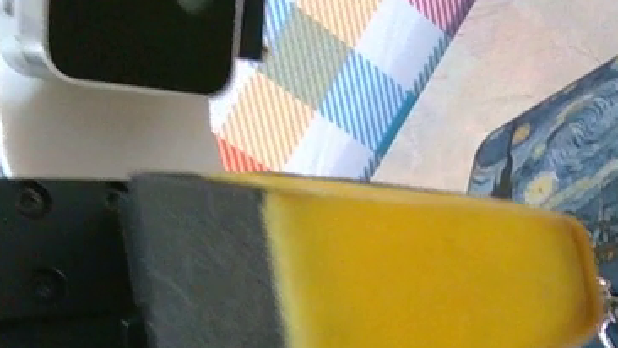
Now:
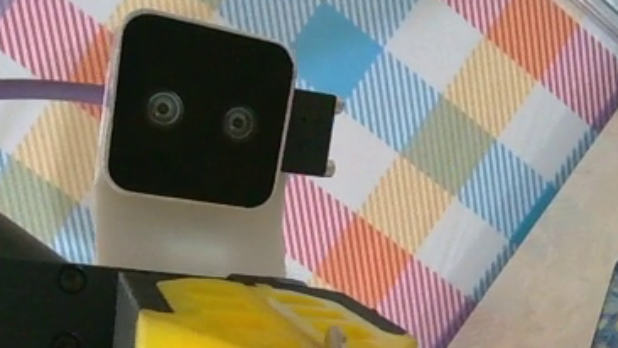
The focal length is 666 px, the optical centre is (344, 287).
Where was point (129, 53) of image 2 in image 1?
moved
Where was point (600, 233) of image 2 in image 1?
[460, 134]
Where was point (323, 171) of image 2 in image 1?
moved
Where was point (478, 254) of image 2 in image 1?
[345, 168]
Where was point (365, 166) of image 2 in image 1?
hidden
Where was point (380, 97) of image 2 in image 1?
hidden
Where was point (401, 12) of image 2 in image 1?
out of view
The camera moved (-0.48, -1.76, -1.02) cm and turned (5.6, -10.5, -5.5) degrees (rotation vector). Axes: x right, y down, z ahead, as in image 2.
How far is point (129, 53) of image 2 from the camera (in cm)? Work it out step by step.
Same point in image 1: it moved, so can't triangulate
Depth ≈ 14.9 cm
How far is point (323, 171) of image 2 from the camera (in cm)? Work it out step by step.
Same point in image 1: it moved, so can't triangulate
Depth ≈ 18.4 cm
